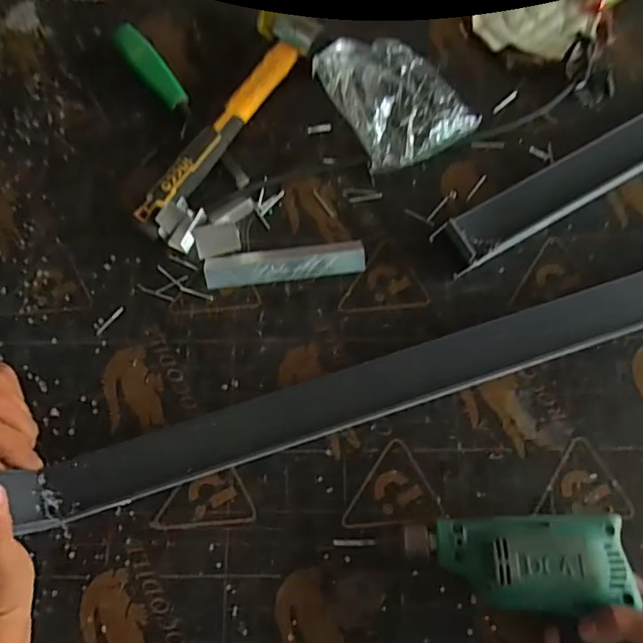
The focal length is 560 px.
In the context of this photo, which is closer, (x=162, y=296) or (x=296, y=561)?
(x=296, y=561)

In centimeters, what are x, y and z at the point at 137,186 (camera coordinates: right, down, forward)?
(-19.7, -14.5, 59.8)

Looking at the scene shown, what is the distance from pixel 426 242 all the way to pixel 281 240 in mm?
148

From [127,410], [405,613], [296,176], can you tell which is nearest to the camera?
[405,613]

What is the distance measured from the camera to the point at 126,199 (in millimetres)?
593

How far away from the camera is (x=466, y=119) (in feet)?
1.931

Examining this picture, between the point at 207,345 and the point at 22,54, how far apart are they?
41.6cm

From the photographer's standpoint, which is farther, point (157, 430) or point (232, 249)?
point (232, 249)

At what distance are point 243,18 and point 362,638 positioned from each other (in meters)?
0.646

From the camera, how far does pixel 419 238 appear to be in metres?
0.566

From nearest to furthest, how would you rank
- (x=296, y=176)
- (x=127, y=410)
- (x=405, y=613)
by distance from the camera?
(x=405, y=613) → (x=127, y=410) → (x=296, y=176)

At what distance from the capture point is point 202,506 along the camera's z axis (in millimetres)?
496

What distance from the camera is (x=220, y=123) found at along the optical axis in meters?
0.574

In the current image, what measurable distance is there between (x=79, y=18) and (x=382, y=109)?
0.389m

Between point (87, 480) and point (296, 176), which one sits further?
point (296, 176)

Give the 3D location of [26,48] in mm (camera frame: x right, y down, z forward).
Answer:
(-341, -314, 642)

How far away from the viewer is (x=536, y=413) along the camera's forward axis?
1.686ft

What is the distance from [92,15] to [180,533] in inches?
23.41

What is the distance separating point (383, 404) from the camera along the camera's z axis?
51.1cm

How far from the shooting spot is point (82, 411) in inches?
20.63

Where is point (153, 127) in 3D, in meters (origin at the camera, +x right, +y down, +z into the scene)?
(-0.186, -0.215, 0.616)

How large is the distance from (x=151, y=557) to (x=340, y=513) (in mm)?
169

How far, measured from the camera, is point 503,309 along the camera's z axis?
54.4 centimetres
